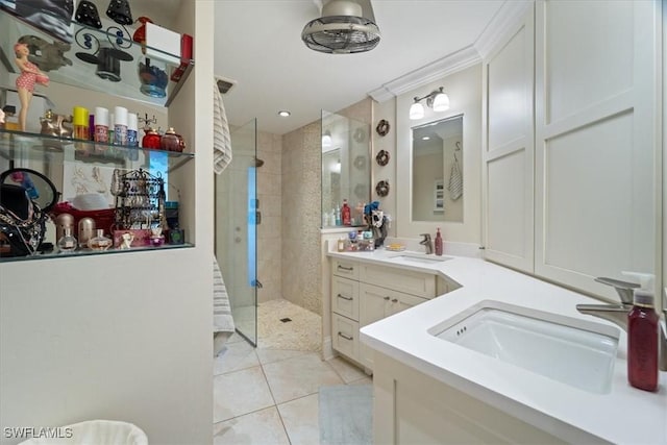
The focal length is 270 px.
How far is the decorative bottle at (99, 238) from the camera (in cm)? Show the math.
Edge pixels: (87, 242), (112, 242)
Actual span ≈ 8.2 cm
Apparent span = 112 − 87 = 25 px
Distance from the camera = focal length × actual span ÷ apparent span = 270 × 8.2 ÷ 25 = 88.6 cm
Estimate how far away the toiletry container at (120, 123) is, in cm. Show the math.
Edge pixels: (121, 106), (119, 144)
Actual span ≈ 13.3 cm
Apparent span = √((121 − 119)² + (144 − 106)²) = 38 px
Distance from the camera = focal length × actual span ÷ apparent span = 270 × 13.3 ÷ 38 = 94.5 cm
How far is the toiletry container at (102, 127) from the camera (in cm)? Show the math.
Edge pixels: (101, 107), (101, 142)
Actual span ≈ 11.8 cm
Apparent span = 142 − 107 = 35 px
Distance from the camera = focal length × actual span ÷ apparent span = 270 × 11.8 ÷ 35 = 91.0 cm
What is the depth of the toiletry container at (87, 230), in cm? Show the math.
Edge pixels: (86, 217), (86, 247)
Actual span ≈ 10.3 cm
Apparent span = 247 − 217 = 30 px
Distance from the camera = focal length × actual span ÷ apparent span = 270 × 10.3 ÷ 30 = 92.7 cm
